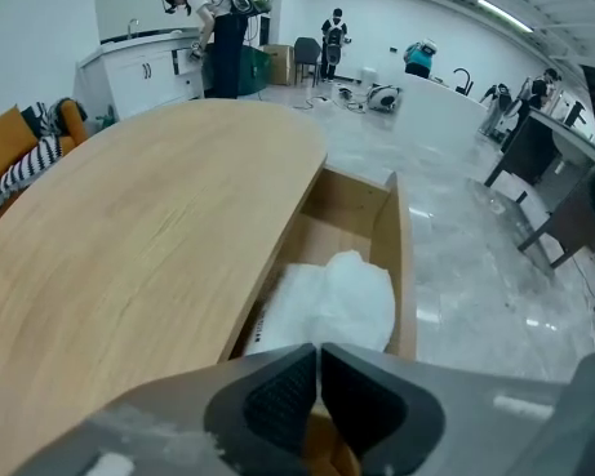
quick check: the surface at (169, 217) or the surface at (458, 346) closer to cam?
the surface at (169, 217)
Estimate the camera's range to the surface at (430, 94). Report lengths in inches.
48.6 inches
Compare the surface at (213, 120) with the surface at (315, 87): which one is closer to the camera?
the surface at (213, 120)
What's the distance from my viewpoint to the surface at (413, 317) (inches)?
5.1 inches
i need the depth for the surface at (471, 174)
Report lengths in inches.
51.1 inches
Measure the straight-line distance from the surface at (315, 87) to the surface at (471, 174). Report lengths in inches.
112.4 inches
